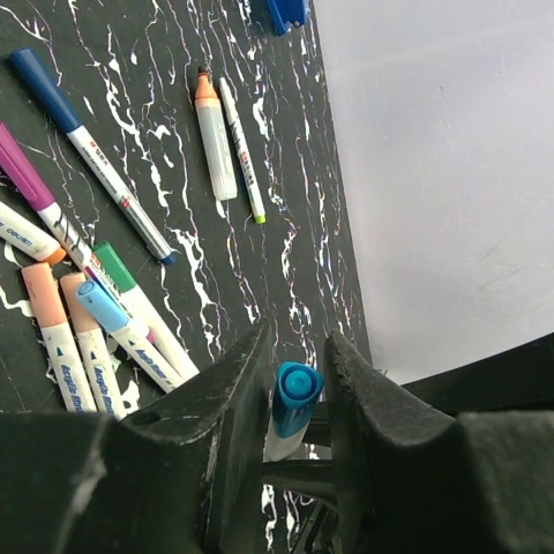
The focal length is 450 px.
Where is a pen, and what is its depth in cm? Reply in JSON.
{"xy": [25, 62], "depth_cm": 21.3}
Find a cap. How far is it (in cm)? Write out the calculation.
Pixel: (40, 285)
Edges: (34, 264), (54, 325)
Span in pixels = sqrt((54 - 34)**2 + (325 - 264)**2) = 64 px
Physical span ~ 3.1 cm
Depth = focal length * physical span / span in pixels = 450 * 3.1 / 64 = 21.8 cm
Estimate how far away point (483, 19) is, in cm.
60.0
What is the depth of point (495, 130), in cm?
62.8
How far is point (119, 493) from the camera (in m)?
0.035
